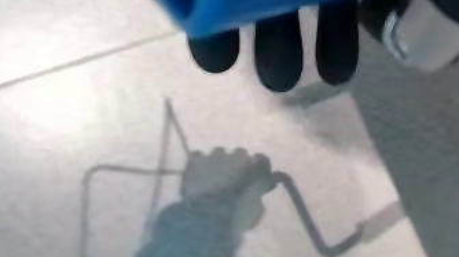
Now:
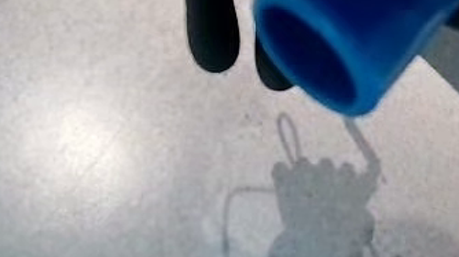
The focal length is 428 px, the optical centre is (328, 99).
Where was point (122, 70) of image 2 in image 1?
[154, 162]
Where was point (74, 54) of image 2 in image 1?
[119, 134]
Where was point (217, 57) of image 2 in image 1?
on the gripper
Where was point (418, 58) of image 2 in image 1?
[408, 223]
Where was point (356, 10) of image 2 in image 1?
on the gripper
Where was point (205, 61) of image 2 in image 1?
on the gripper
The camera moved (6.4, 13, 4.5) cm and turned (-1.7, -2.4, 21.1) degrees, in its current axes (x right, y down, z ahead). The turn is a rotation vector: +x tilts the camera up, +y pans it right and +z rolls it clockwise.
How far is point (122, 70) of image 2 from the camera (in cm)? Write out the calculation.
Same point in image 1: (154, 162)
Lens distortion: small
Corrected for the turn = (154, 162) rotated by (1.7, 2.4, -21.1) degrees = (206, 202)
Shift in y = 202 - 70 = 132 px
Pixels from centre = 202 - 99 = 103 px
Depth = (focal length * move down - pixels from centre * move ahead) / shift = (428 * 13 - 103 * 4.5) / 132 = (5564 - 463.5) / 132 = 5100.5 / 132 = 38.6 cm
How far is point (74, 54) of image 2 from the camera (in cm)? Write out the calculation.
Same point in image 1: (119, 134)
Lens distortion: small
Corrected for the turn = (119, 134) rotated by (1.7, 2.4, -21.1) degrees = (165, 189)
Shift in y = 189 - 54 = 135 px
Pixels from centre = 189 - 99 = 90 px
Depth = (focal length * move down - pixels from centre * move ahead) / shift = (428 * 13 - 90 * 4.5) / 135 = (5564 - 405) / 135 = 5159 / 135 = 38.2 cm
